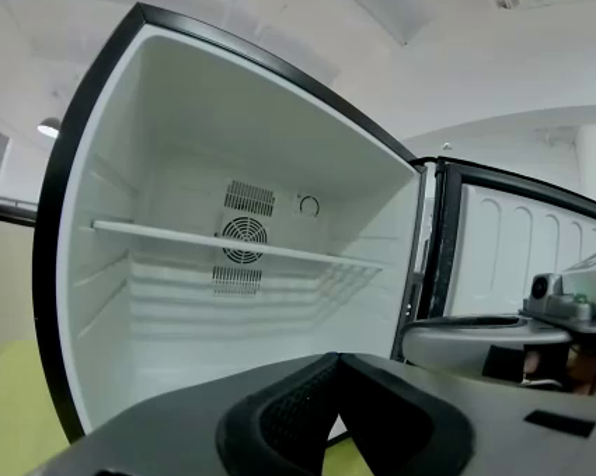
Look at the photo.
- Estimate the real-world distance between pixel (x=281, y=94) and pixel (x=407, y=305). Use centimeters. Just the number.
= 31.7
- distance camera pixel (x=278, y=185)
Use centimeters. Just the number.
= 40.4
- Give me the direct distance from pixel (x=330, y=135) to pixel (x=384, y=53). Use centimeters. Just the number.
= 290.3
- which is deeper pixel (x=331, y=326) or pixel (x=481, y=364)
= pixel (x=331, y=326)
- Could you tell me how far apart pixel (x=481, y=364) and pixel (x=278, y=185) really are in centimeters? Just the number.
= 39.3
- How far into the scene is pixel (x=281, y=94), counting from the camera in centimeters? Just the number.
= 18.8
